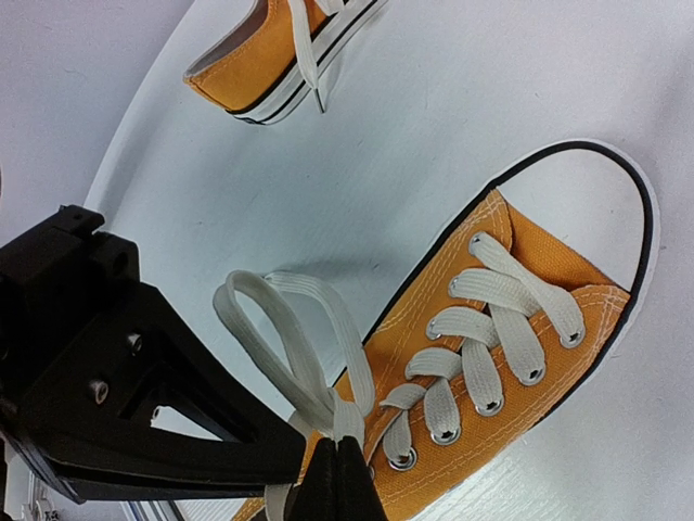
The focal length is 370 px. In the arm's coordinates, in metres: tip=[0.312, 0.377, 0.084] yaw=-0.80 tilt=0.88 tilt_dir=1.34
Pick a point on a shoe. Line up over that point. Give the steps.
Shoe: at (512, 312)
Going straight down, the gripper lands at: (387, 432)
Error right in the image: about 0.041 m
Error up in the image: about 0.038 m
Image right, in the arm's axes = (cos(yaw), sin(yaw)) = (cos(-0.80), sin(-0.80)) = (0.697, -0.717)
Image up, in the arm's axes = (-sin(yaw), cos(yaw)) = (0.717, 0.697)
Move = error right * image right + error up * image up = 0.041 * (0.697, -0.717) + 0.038 * (0.717, 0.697) = (0.056, -0.003) m
New position = tip + move = (0.312, 0.377) + (0.056, -0.003) = (0.368, 0.374) m
Length of the move = sqrt(0.056^2 + (-0.003)^2) = 0.056 m
Already lined up (within 0.02 m)? 0.056 >= 0.02, so no
